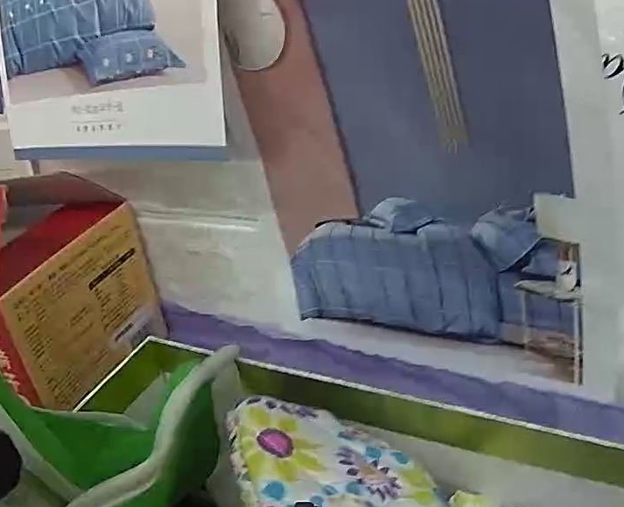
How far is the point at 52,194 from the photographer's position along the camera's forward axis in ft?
1.46

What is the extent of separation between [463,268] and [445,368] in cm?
7.1

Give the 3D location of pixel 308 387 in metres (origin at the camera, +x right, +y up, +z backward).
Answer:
(-0.002, -0.061, -0.296)

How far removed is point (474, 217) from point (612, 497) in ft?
0.46

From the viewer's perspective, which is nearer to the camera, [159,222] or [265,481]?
[265,481]

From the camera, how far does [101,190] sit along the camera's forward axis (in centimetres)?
42.7

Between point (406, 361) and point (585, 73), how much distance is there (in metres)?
0.21

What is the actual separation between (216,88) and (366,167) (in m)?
0.09

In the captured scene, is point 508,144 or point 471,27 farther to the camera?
point 508,144

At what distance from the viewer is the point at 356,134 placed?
1.013 feet

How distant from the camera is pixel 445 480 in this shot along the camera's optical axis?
279 mm

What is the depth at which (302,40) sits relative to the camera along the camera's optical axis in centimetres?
29.5

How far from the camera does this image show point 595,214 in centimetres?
25.0

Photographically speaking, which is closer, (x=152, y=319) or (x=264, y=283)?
(x=264, y=283)

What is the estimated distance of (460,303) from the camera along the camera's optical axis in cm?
32.7

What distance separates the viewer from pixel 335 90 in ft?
0.99

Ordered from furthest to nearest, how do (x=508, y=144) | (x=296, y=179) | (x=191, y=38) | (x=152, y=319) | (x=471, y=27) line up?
(x=152, y=319), (x=296, y=179), (x=191, y=38), (x=508, y=144), (x=471, y=27)

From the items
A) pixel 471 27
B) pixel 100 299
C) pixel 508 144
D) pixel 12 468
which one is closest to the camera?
pixel 12 468

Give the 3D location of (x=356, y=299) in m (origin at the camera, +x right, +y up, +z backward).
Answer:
(0.025, -0.026, -0.372)

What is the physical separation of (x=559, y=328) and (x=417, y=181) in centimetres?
9.8

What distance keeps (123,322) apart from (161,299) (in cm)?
4.3

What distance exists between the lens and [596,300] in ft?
0.91

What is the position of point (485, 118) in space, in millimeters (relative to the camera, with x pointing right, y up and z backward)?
(69, 57, -258)
